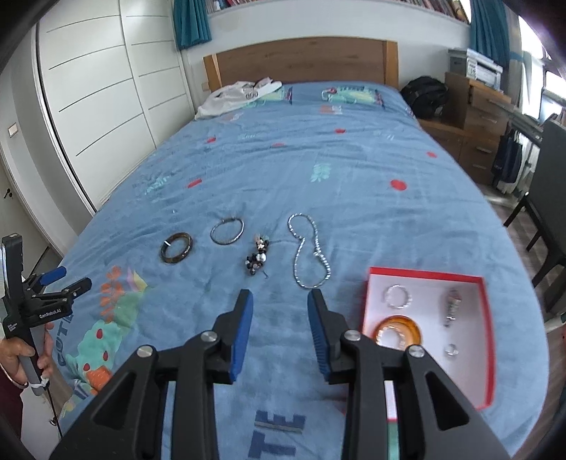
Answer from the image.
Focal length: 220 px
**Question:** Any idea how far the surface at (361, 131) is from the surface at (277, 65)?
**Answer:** The distance is about 116 centimeters.

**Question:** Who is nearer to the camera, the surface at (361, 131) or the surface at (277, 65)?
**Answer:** The surface at (361, 131) is closer to the camera.

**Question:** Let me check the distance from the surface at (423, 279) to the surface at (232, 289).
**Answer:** That's roughly 30 centimeters.

